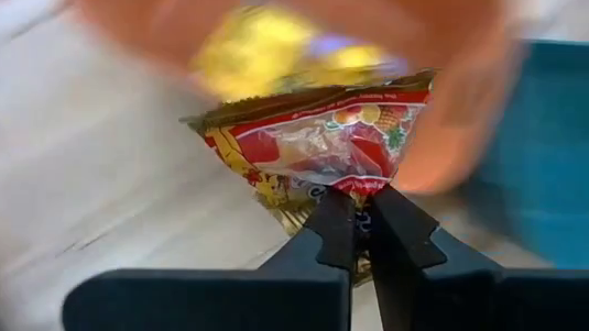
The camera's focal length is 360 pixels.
Tell me the end-effector-frame translation to the red candy packet at x=339, y=139. Tell me briefly.
Travel 0.008 metres left, 0.022 metres up and 0.008 metres back.
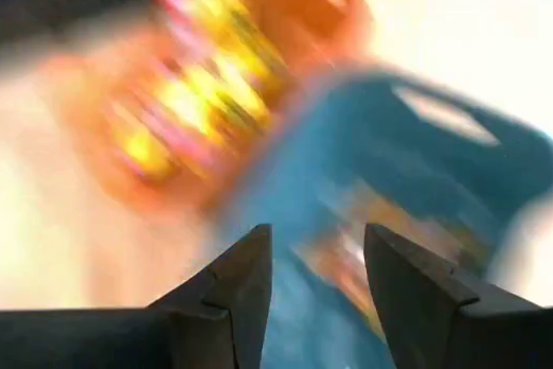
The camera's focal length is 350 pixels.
Tell me the end-effector-frame translation to the brown-orange candy at x=342, y=257. Tell me briefly.
Travel 0.027 metres right, 0.080 metres down and 0.112 metres forward.
